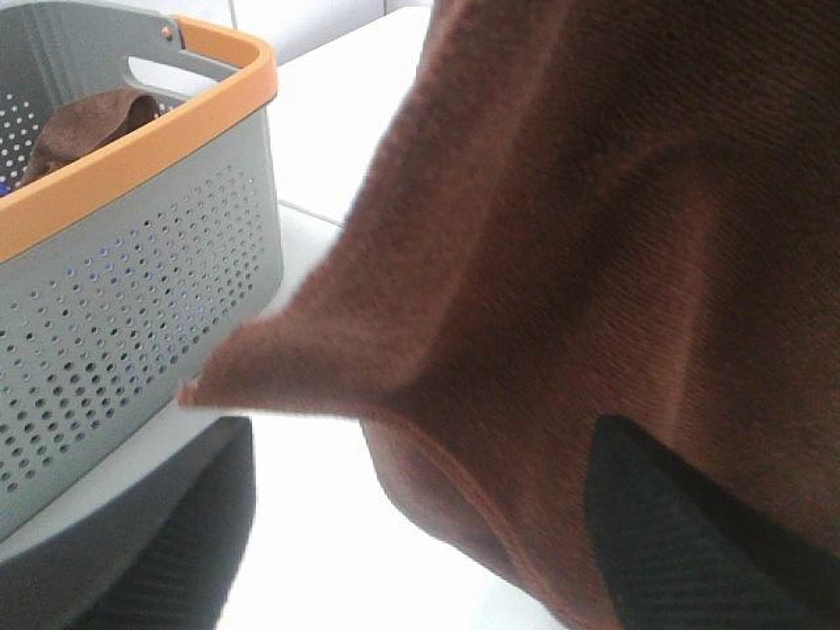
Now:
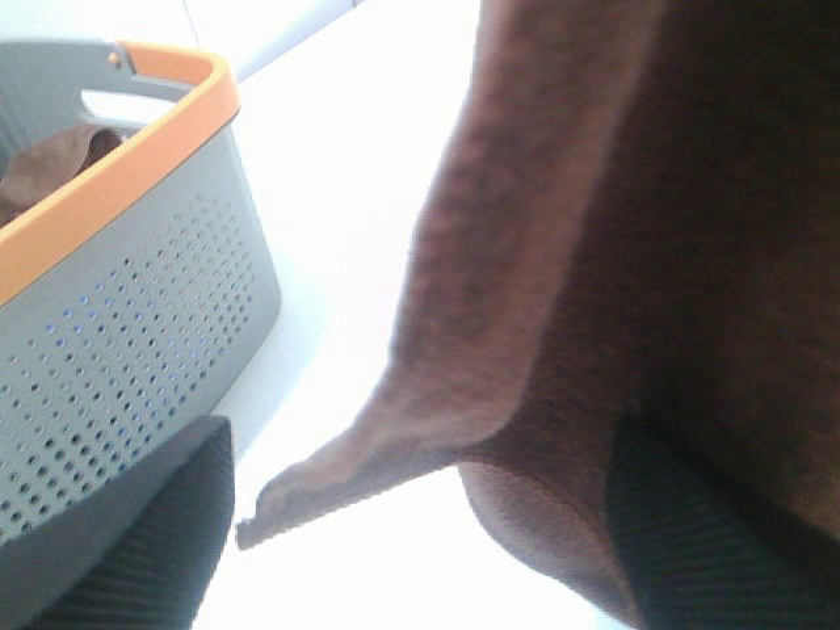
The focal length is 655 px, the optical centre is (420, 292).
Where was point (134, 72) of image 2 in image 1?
[183, 47]
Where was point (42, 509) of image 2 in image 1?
[33, 438]
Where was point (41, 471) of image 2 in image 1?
[39, 402]
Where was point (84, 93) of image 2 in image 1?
[132, 60]
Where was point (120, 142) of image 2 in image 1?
[161, 110]
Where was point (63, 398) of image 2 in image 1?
[70, 338]
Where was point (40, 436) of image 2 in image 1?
[43, 370]
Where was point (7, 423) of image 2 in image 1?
[17, 354]
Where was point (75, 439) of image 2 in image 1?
[73, 378]
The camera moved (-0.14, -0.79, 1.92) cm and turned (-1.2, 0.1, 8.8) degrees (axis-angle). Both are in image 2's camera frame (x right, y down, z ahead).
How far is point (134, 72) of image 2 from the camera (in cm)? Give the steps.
Same point in image 1: (183, 47)
Lens distortion: small
Without the rotation = (183, 47) rotated by (1.2, -0.1, -8.8) degrees = (144, 71)
Shift in x = 144 − 134 = 10 px
Pixels from centre = 144 − 420 = -276 px
Depth = (focal length × move right − pixels from centre × move ahead) / shift = (655 × (-0.14) − (-276) × 1.92) / 10 = (-91.7 − (-529.92)) / 10 = 438.22 / 10 = 43.8 cm
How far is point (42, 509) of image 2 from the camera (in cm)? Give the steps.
Same point in image 1: (33, 438)
Lens distortion: small
Without the rotation = (33, 438) rotated by (1.2, -0.1, -8.8) degrees = (59, 481)
Shift in y = 481 − 509 = -28 px
Pixels from centre = 481 − 292 = 189 px
Depth = (focal length × move down − pixels from centre × move ahead) / shift = (655 × (-0.79) − 189 × 1.92) / (-28) = (-517.45 − 362.88) / (-28) = -880.33 / (-28) = 31.4 cm
